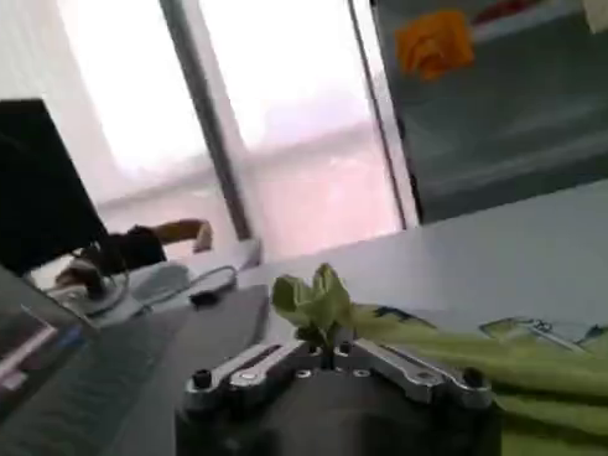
Depth check: is the T-shirt @ (571, 371) in front of pixel (180, 123) from the camera's point of view? (Y/N)
Answer: Y
Is pixel (446, 214) out past 7 ft from the camera? (Y/N)
Answer: N
Tell me: pixel (500, 309) or pixel (123, 358), which is nearer the camera?
Answer: Pixel (500, 309)
Is distance camera to pixel (528, 177) smaller than 9 ft? (Y/N)
Answer: Y
Give the range difference of pixel (285, 76) relative to pixel (488, 99). Use feet. A rough figure will do.
Answer: About 1 ft
